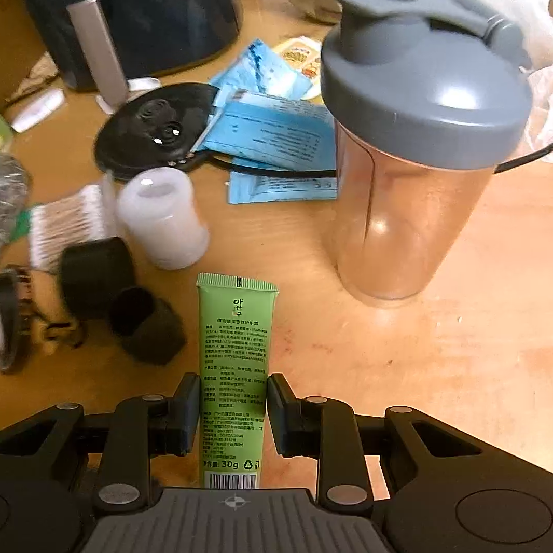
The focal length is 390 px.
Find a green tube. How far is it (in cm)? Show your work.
Pixel: (234, 359)
Endpoints: (200, 380), (266, 382)
Size in the image = sqrt((266 - 200)**2 + (382 - 380)**2) = 66 px
Actual size ~ 2.2 cm
Distance from the camera = focal length * actual size / size in the image = 390 * 2.2 / 66 = 13.0 cm
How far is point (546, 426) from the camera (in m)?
0.167
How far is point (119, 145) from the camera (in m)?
0.311
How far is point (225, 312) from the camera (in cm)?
12.6
